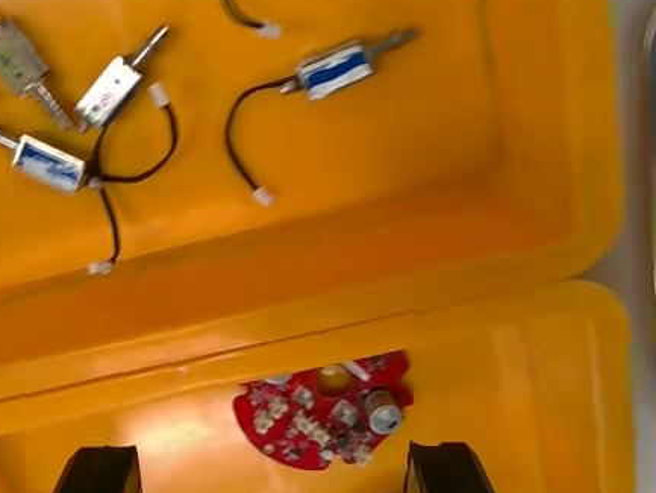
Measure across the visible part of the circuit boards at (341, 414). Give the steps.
Real size ≈ 8.8 cm
Endpoints: (246, 435), (412, 400)
Size in pixels = √((412 − 246)² + (435 − 400)²) = 170 px
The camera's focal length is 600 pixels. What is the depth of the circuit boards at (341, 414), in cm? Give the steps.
Distance from the camera = focal length × real size ÷ size in pixels = 600 × 8.8 ÷ 170 = 31.1 cm
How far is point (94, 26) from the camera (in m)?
0.25
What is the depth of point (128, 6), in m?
0.25
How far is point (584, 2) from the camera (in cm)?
18.6
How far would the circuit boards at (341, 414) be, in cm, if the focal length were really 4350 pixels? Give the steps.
Distance from the camera = focal length × real size ÷ size in pixels = 4350 × 8.8 ÷ 170 = 225.2 cm
